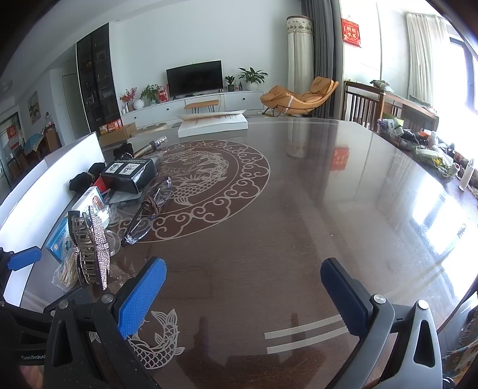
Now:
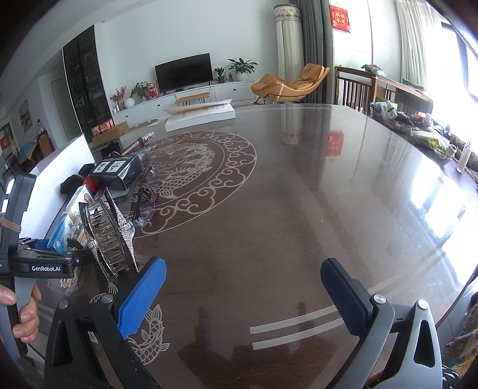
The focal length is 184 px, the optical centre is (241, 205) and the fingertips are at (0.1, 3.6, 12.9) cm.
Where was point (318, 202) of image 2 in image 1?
[322, 217]
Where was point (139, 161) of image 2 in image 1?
[153, 165]
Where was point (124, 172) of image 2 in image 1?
[137, 176]
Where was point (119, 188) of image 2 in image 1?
[131, 191]
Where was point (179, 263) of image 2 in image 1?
[193, 269]
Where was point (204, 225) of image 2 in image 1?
[220, 234]
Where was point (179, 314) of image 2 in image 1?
[187, 318]
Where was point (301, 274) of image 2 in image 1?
[309, 284]
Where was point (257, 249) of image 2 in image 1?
[268, 260]
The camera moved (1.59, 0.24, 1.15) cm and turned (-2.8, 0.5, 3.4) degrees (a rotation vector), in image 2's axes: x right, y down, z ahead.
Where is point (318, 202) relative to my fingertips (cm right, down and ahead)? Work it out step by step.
Match in image 1: (322, 217)
Lens distortion: small
Without the rotation = (322, 217) rotated by (2.8, -0.5, -3.4) degrees = (320, 203)
Disparity in x = 320 - 318 = 2 px, too small to triangulate
Estimated depth ≈ 21.5 cm
Right of the camera ≈ 9.6 cm
Down from the camera ≈ -0.4 cm
From the fingertips = (right, down, depth) - fingertips = (9.6, -0.4, 21.5) - (0.1, 3.6, 12.9) = (9.5, -4.0, 8.6) cm
If I closed now, would that point be between the fingertips? no
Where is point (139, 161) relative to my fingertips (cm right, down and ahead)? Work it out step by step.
Match in image 1: (153, 165)
Lens distortion: too large to triangulate
Estimated depth ≈ 27.2 cm
Right of the camera ≈ -17.4 cm
Down from the camera ≈ -7.6 cm
From the fingertips = (right, down, depth) - fingertips = (-17.4, -7.6, 27.2) - (0.1, 3.6, 12.9) = (-17.5, -11.2, 14.3) cm
If I closed now, would that point be between the fingertips? no
